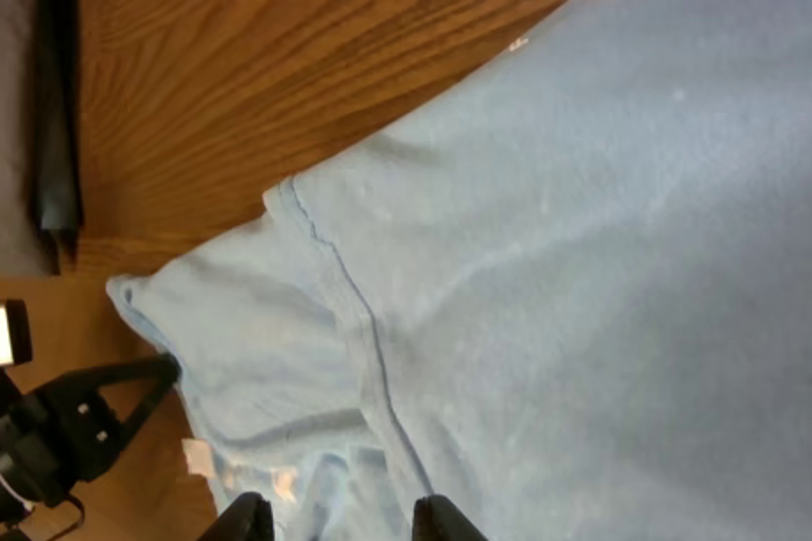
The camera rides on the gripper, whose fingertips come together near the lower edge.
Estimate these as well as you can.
Straight-line range from the fingertips to the blue cloth at [546, 316]: 14.4 cm.
